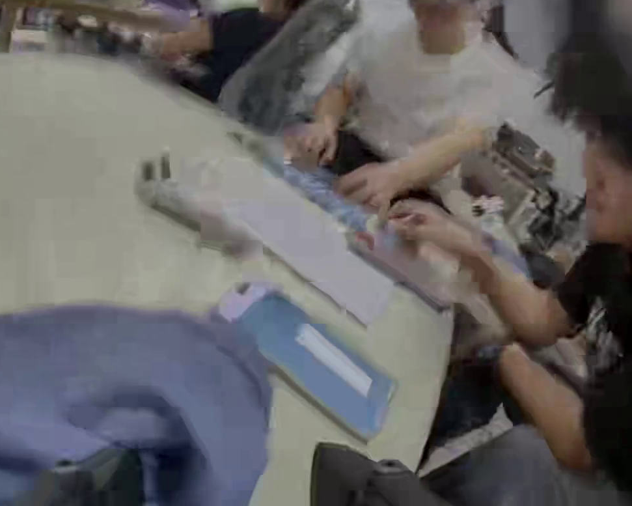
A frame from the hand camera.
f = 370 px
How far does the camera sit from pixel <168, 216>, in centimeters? Its depth is about 31.9 cm.
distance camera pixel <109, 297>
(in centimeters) It's 20.5 cm away.
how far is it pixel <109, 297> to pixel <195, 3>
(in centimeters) About 208.1 cm.
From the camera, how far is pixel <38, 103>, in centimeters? About 41.2 cm from the camera.
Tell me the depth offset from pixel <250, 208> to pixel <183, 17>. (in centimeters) Pixel <183, 17> is farther by 119.6 cm.
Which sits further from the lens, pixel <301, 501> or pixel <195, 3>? Pixel <195, 3> lies farther out.
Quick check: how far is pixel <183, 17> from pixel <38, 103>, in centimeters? They're about 158.2 cm apart.
